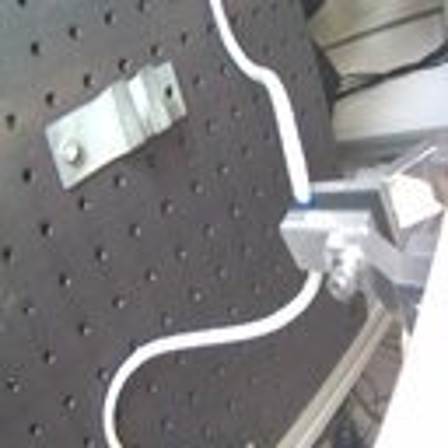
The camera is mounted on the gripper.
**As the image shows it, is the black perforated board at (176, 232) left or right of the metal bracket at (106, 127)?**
right

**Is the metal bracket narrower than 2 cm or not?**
nope

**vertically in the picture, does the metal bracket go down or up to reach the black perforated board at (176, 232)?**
down

